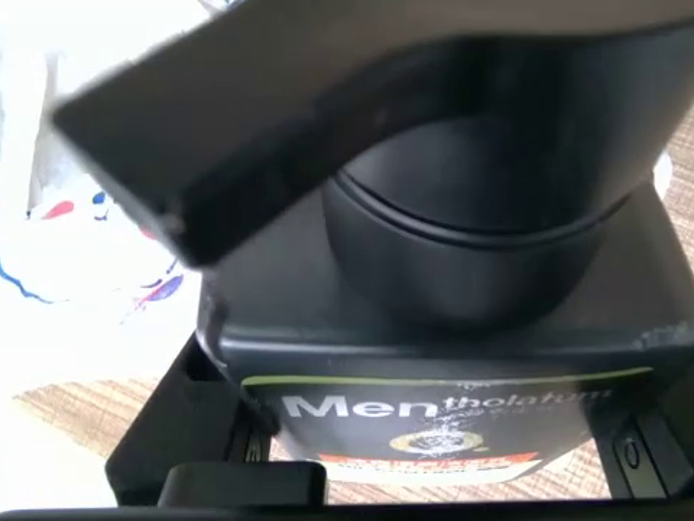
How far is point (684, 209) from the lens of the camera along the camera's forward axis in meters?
0.179

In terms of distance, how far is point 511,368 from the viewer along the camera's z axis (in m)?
0.060

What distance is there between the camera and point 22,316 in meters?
0.168

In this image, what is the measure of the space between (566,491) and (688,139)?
15.1cm

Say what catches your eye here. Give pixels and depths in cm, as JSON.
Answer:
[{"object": "bottle", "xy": [463, 303], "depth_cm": 5.6}]

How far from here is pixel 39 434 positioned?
24.9 cm

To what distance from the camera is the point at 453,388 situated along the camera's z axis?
0.215 feet

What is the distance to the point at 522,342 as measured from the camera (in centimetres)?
5.9

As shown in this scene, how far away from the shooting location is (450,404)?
0.071 metres

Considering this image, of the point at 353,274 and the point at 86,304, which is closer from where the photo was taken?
the point at 353,274

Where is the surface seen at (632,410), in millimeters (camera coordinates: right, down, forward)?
(47, 25, 75)

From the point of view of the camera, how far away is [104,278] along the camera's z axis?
164 millimetres

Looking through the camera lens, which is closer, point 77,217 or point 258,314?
point 258,314

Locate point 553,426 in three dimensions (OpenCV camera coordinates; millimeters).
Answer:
(36, 29, 79)

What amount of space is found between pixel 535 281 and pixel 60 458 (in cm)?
27.2

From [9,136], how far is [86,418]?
151mm

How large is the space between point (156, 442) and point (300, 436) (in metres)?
0.025

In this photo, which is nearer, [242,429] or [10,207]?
[242,429]
